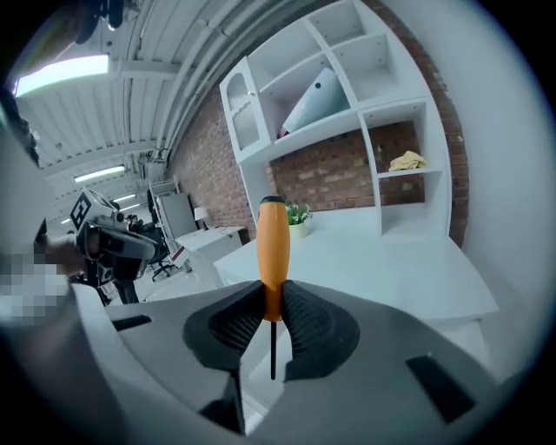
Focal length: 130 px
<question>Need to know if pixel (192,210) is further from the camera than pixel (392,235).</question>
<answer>Yes</answer>
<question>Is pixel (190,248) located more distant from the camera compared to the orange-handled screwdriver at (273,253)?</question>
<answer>Yes</answer>
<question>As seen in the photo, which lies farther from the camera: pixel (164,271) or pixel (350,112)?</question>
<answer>Pixel (164,271)</answer>
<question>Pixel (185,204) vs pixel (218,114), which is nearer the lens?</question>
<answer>Pixel (218,114)</answer>
